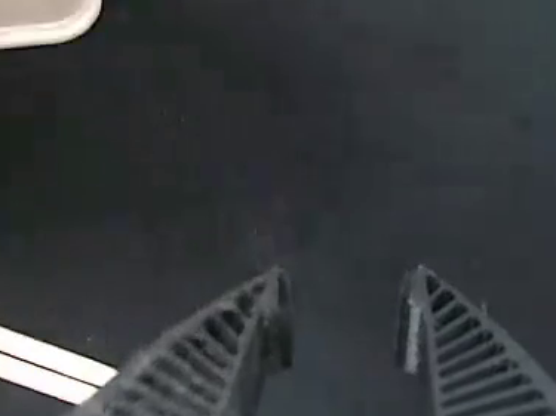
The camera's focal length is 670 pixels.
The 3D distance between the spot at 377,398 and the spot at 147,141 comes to 11.0 centimetres.
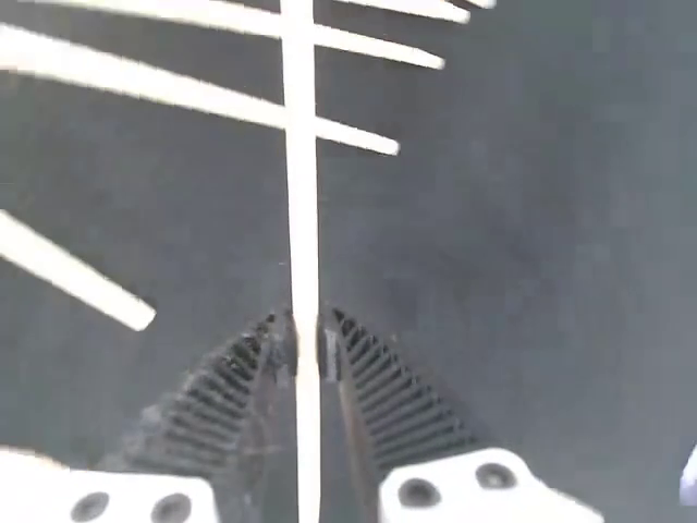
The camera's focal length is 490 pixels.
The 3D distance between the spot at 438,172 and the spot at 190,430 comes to 14.9 centimetres.
